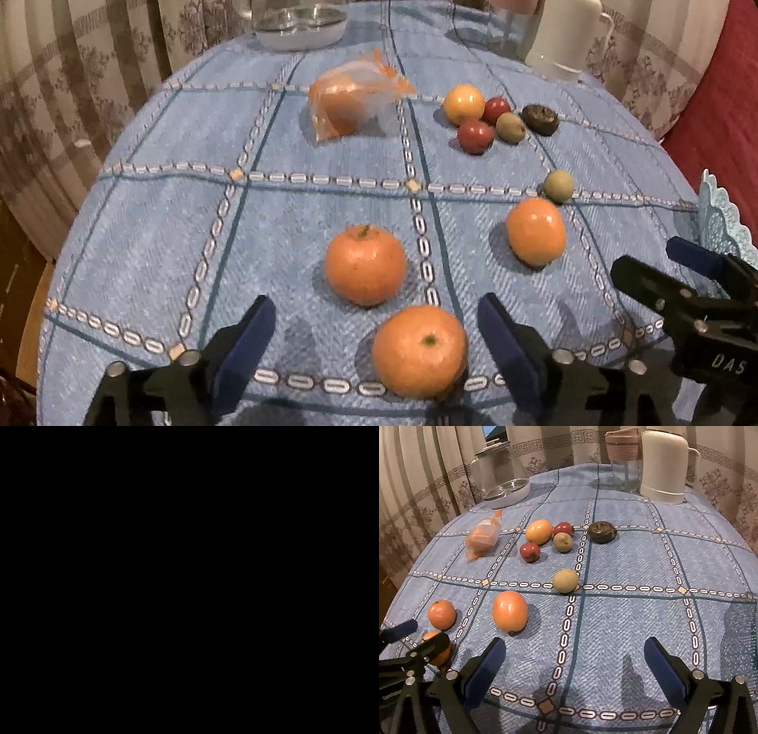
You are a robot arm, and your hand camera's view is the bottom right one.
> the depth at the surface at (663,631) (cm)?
The camera is 13.8 cm from the surface at (663,631).
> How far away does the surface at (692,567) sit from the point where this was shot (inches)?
The camera is 7.3 in from the surface at (692,567).
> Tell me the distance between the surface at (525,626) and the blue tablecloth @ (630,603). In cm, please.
They're about 11.1 cm apart.
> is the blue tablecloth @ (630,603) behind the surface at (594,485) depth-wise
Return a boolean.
False
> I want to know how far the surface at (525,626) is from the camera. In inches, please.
It's roughly 6.6 in from the lens.
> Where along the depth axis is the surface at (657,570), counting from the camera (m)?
That's 0.191 m.
